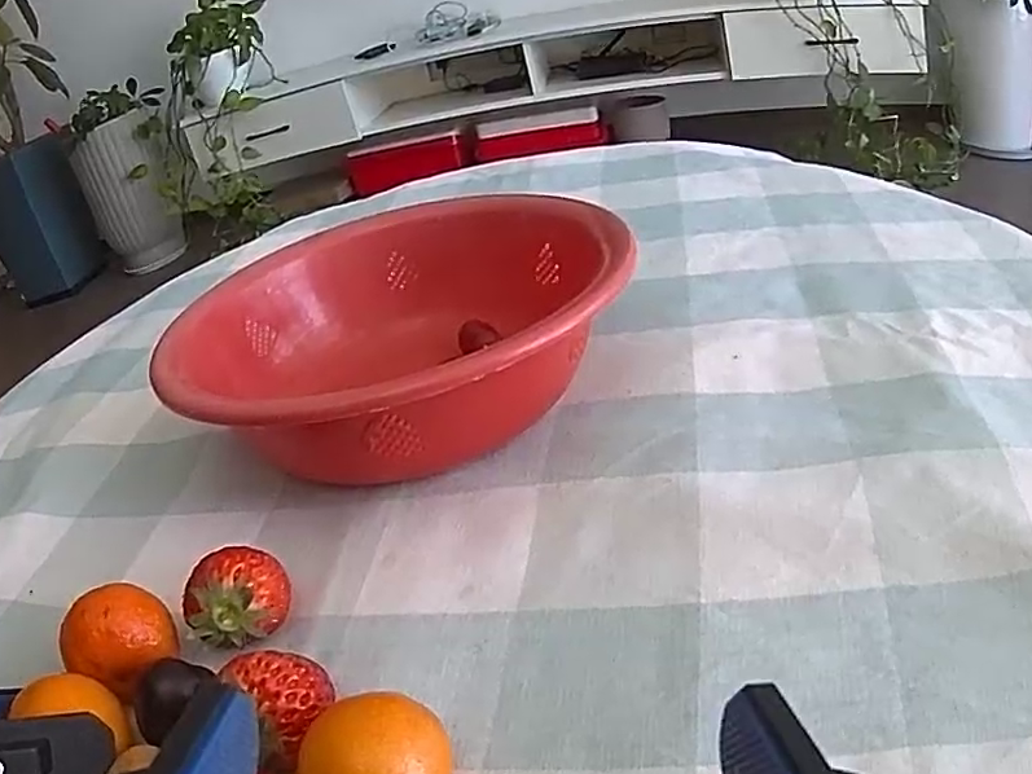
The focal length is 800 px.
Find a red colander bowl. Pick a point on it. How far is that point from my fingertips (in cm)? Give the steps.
Where the fingertips would meet: at (489, 708), depth: about 12.9 cm
Red colander bowl: at (325, 347), depth: about 37.6 cm
Forward = object depth - fingertip depth = 37.6 - 12.9 = 24.7 cm
Right of the fingertips: about -7.7 cm
Down from the fingertips: about -10.6 cm
Straight-line distance = sqrt(forward^2 + right^2 + down^2) = sqrt(24.7^2 + (-7.7)^2 + (-10.6)^2) = 28.0 cm
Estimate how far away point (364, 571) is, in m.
0.26
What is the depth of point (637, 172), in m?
0.52
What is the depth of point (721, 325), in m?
0.33
